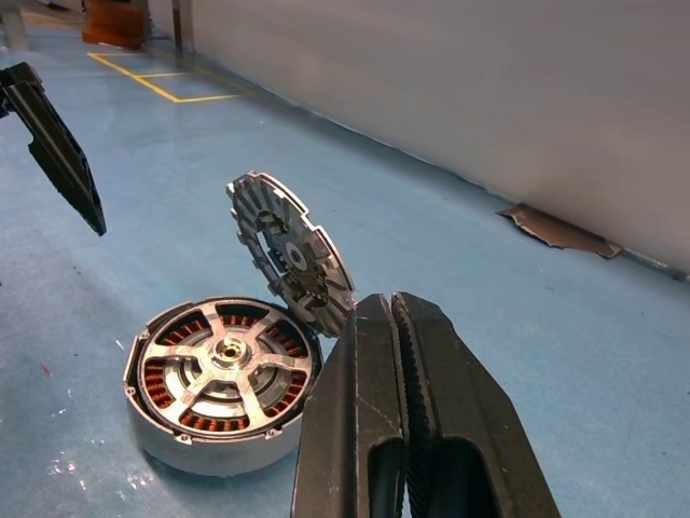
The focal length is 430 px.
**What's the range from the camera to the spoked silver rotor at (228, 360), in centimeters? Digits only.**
20.6

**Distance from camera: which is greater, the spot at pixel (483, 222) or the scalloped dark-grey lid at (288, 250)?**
spot at pixel (483, 222)

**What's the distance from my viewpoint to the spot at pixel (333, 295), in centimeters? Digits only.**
18.4

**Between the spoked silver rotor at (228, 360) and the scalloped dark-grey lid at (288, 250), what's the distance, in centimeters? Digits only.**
6.1

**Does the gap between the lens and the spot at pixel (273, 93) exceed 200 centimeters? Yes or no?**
No

